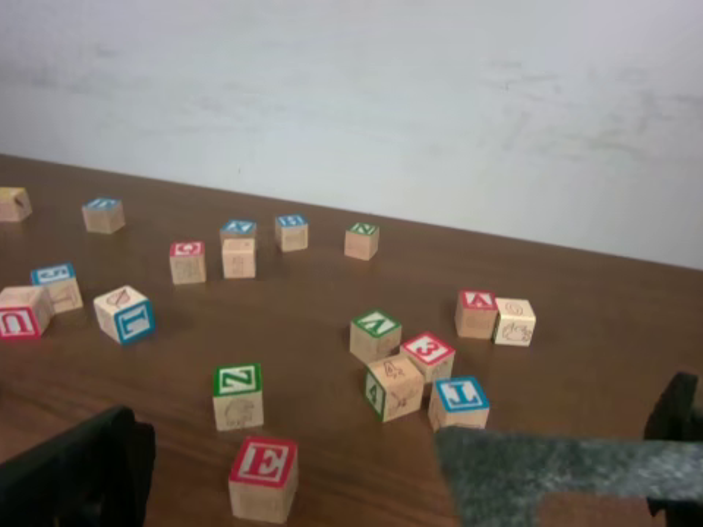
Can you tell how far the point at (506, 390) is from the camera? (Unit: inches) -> 14.3 inches
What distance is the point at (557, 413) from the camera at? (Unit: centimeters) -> 34.3 centimeters
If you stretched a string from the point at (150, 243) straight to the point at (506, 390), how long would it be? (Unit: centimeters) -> 40.8 centimeters
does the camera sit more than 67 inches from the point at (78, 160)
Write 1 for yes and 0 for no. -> 0
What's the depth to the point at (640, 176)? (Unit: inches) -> 21.0 inches
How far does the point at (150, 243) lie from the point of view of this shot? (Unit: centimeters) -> 54.4 centimeters
